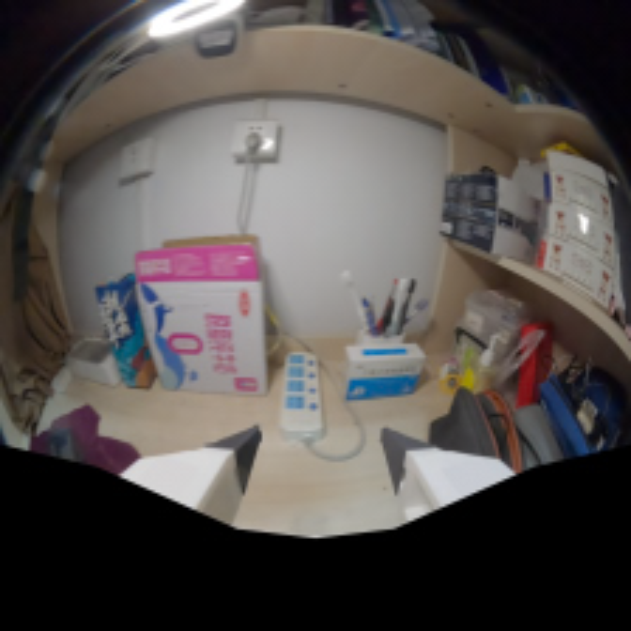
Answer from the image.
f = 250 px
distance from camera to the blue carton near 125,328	35 cm.
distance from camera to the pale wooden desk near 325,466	32 cm.
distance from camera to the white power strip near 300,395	41 cm.
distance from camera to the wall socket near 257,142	37 cm.
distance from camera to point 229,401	43 cm.
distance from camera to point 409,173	48 cm.
